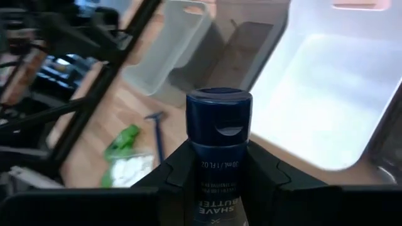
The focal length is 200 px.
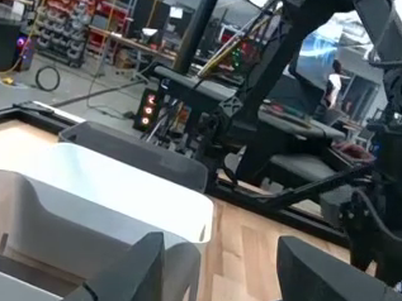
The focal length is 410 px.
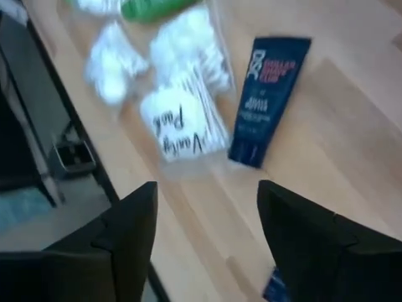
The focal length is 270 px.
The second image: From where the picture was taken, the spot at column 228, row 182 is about 75.5 cm away.
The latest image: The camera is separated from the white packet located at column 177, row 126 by 24.5 cm.
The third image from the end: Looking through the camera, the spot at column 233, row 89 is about 9.9 cm away.
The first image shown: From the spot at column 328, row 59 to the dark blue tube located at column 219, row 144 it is 28.1 cm.
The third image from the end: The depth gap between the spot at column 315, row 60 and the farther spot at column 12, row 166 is 21.2 cm.
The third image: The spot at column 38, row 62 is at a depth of 46.2 cm.
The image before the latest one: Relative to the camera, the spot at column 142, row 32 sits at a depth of 371.0 cm.
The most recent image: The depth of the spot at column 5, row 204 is 181.3 cm.
